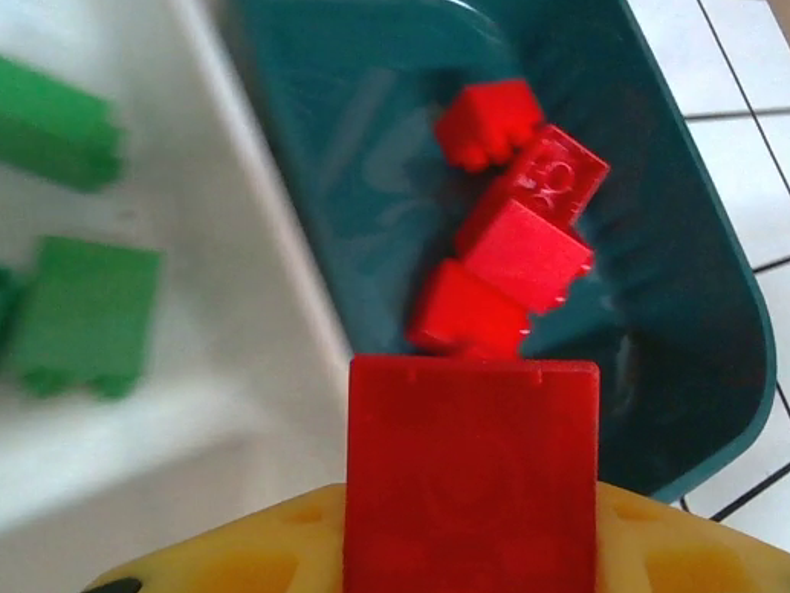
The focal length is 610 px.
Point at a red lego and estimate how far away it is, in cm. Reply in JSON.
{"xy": [471, 520], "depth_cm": 6.4}
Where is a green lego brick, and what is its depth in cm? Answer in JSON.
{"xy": [87, 311], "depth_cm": 16.3}
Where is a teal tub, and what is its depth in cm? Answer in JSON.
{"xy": [369, 20], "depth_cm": 26.0}
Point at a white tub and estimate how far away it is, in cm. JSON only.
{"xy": [80, 483], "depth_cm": 16.3}
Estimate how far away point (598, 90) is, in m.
0.263
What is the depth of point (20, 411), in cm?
16.2
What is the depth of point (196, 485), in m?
0.176
